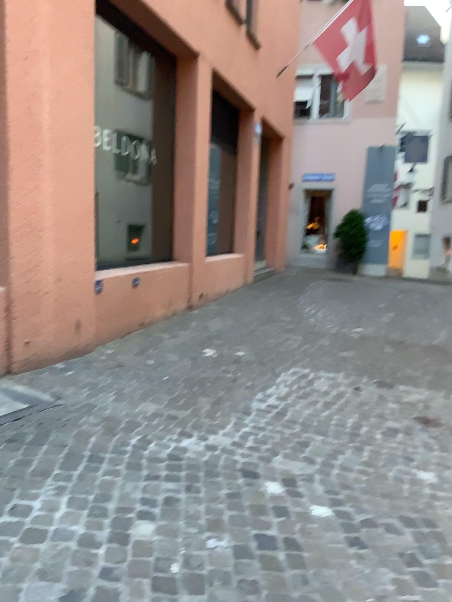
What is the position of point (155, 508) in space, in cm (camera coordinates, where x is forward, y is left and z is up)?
(214, 30, -91)

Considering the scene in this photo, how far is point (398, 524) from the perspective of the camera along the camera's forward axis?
7.41 feet

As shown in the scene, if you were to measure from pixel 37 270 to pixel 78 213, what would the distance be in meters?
0.58

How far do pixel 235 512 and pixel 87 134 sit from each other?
9.99 ft

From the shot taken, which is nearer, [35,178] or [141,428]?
[141,428]

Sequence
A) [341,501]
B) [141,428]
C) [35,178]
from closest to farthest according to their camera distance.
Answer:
[341,501] → [141,428] → [35,178]

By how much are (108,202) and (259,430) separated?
2442mm

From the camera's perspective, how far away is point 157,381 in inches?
146

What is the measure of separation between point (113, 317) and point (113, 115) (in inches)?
70.9

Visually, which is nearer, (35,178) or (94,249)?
(35,178)

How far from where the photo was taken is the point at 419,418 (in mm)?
3568

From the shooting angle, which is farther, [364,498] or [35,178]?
[35,178]

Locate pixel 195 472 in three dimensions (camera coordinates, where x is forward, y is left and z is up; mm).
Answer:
(2471, 147, -882)

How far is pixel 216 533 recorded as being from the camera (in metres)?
2.03

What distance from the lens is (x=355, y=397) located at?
3861mm

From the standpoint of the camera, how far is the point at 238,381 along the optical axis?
391 centimetres

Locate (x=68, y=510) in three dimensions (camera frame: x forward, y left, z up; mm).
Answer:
(2037, 639, -881)

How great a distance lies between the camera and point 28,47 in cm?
346

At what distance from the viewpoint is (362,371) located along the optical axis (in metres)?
4.50

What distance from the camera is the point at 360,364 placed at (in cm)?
468

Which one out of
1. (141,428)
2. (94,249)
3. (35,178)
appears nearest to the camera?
(141,428)

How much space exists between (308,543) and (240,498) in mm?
377

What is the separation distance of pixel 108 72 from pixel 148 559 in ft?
12.4
